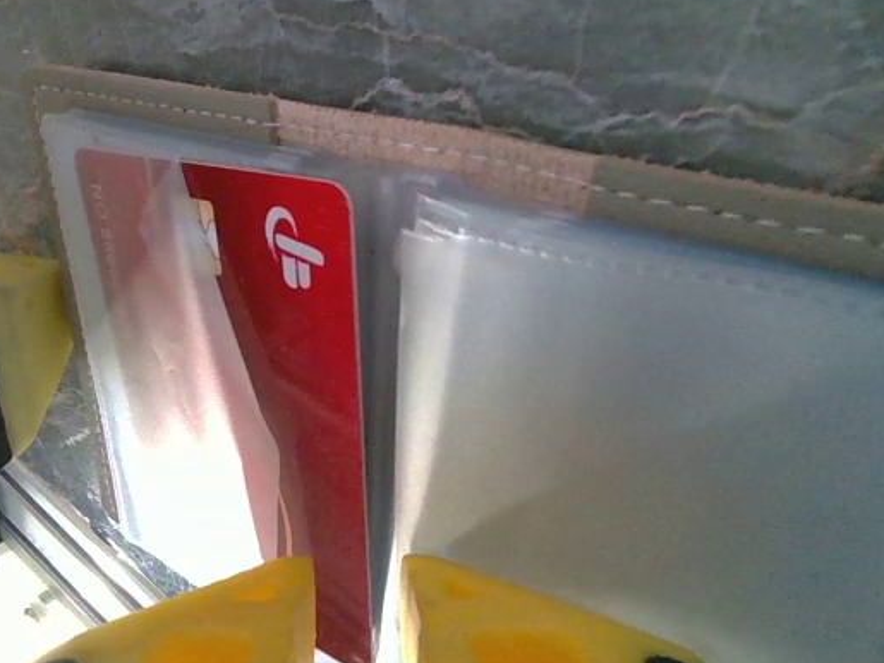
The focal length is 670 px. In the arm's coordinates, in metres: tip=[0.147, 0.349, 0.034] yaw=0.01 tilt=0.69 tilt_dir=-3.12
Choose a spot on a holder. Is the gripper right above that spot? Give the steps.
Holder: at (211, 373)
Spot straight below the gripper: (410, 535)
Error right in the image ≈ -0.041 m
Error up in the image ≈ 0.014 m
Image right, in the arm's axes = (cos(yaw), sin(yaw)) = (cos(0.01), sin(0.01)) = (1.000, 0.010)
Image up, in the arm's axes = (-sin(yaw), cos(yaw)) = (-0.010, 1.000)
Move = error right * image right + error up * image up = -0.041 * (1.000, 0.010) + 0.014 * (-0.010, 1.000) = (-0.041, 0.014) m
Goal = tip + move = (0.147, 0.349) + (-0.041, 0.014) = (0.106, 0.363) m
Length of the move = sqrt((-0.041)^2 + 0.014^2) = 0.043 m
Lined up (within 0.02 m)? 0.043 >= 0.02, so no
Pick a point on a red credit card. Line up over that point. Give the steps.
Red credit card: at (308, 390)
Spot straight below the gripper: (410, 535)
Error right in the image ≈ -0.018 m
Error up in the image ≈ 0.020 m
Image right, in the arm's axes = (cos(yaw), sin(yaw)) = (cos(0.01), sin(0.01)) = (1.000, 0.010)
Image up, in the arm's axes = (-sin(yaw), cos(yaw)) = (-0.010, 1.000)
Move = error right * image right + error up * image up = -0.018 * (1.000, 0.010) + 0.020 * (-0.010, 1.000) = (-0.018, 0.020) m
Goal = tip + move = (0.147, 0.349) + (-0.018, 0.020) = (0.129, 0.369) m
Length of the move = sqrt((-0.018)^2 + 0.020^2) = 0.027 m
Lined up already (within 0.02 m)? 0.027 >= 0.02, so no
